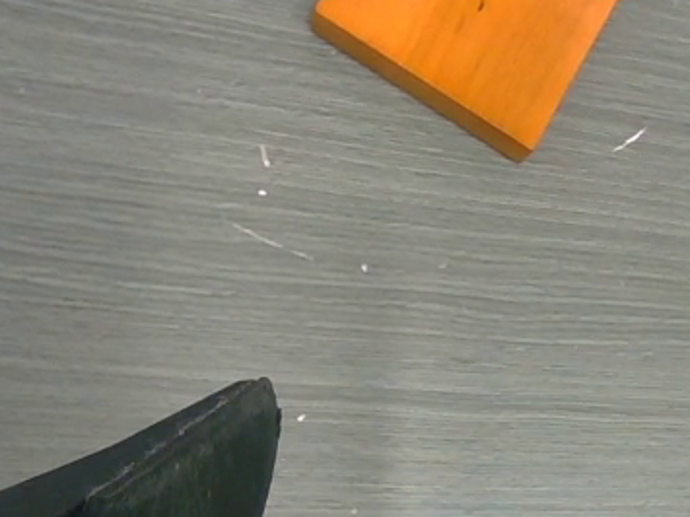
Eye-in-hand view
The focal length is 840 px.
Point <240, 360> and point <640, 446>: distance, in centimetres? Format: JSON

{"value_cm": 19.0}

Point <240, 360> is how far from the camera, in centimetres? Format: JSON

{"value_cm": 37.2}

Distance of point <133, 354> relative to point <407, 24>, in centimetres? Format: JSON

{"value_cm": 19.2}

